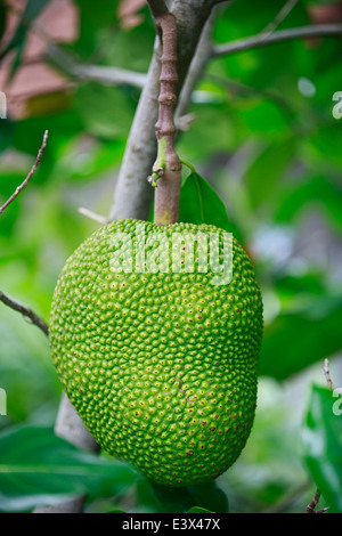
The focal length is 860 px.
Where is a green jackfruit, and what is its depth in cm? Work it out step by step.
Location: (160, 346)
Edges: (132, 220), (189, 482)
Apparent size = √((189 - 132)² + (482 - 220)²) = 268 px
True size ≈ 29.9 cm
Depth = focal length · true size / apparent size = 860 · 29.9 / 268 = 95.9 cm
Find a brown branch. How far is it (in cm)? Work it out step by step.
Location: (168, 130)
Edges: (165, 224), (168, 14)
Apparent size = √((168 - 165)² + (224 - 14)²) = 210 px
True size ≈ 24.1 cm
Depth = focal length · true size / apparent size = 860 · 24.1 / 210 = 98.7 cm
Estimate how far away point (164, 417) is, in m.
0.935
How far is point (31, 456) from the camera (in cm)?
95.8
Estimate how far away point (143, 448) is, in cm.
95.2
